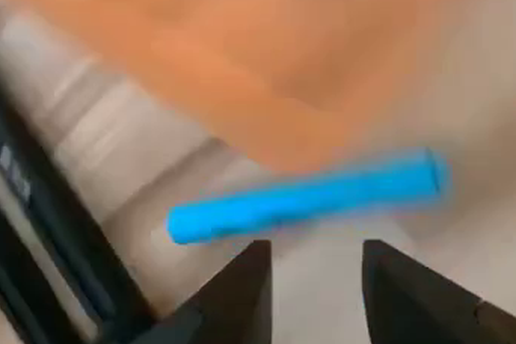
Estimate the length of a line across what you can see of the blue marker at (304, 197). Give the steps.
Real span ≈ 12.7 cm
Endpoints: (166, 221), (449, 172)
Span in the image = sqrt((449 - 166)^2 + (221 - 172)^2) = 287 px
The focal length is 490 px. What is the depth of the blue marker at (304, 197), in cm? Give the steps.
Distance from the camera = focal length * real span / span in the image = 490 * 12.7 / 287 = 21.7 cm
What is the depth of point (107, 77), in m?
0.250
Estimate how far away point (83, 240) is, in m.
0.256
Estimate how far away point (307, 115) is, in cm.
20.8
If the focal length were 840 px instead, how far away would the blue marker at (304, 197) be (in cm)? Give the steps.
Distance from the camera = focal length * real span / span in the image = 840 * 12.7 / 287 = 37.2 cm
